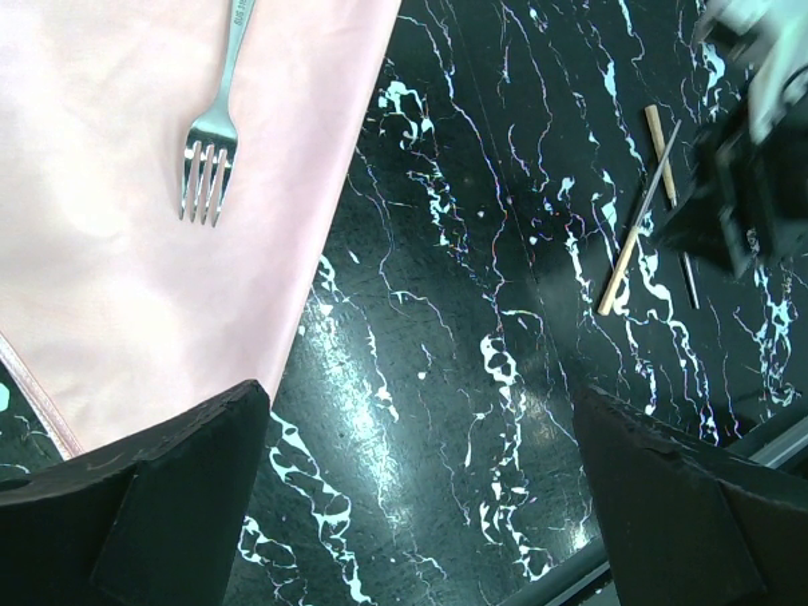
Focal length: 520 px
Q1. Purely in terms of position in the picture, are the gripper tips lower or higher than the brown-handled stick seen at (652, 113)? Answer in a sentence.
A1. The gripper tips are lower in the picture.

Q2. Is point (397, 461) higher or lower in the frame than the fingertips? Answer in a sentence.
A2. In the frame, point (397, 461) appears lower than the fingertips.

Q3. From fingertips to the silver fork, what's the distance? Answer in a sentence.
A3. It measures 9.3 inches.

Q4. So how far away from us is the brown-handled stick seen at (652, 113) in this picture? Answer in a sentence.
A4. I'd estimate 17.5 inches.

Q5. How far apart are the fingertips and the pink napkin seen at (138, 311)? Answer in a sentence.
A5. The gap is 8.9 inches.

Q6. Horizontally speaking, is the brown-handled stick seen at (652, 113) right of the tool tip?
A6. Yep

